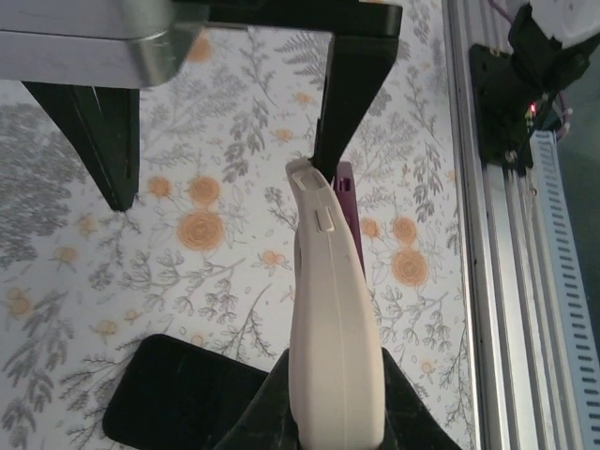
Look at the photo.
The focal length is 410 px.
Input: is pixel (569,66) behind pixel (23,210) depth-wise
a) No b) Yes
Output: b
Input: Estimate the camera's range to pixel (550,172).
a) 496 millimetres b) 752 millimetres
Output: a
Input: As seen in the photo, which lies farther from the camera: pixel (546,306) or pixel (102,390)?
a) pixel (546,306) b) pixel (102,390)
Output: a
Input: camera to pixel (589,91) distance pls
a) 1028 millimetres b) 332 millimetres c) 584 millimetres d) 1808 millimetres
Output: c
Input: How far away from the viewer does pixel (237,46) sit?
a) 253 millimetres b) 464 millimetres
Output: b
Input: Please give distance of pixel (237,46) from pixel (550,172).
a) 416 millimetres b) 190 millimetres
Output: a
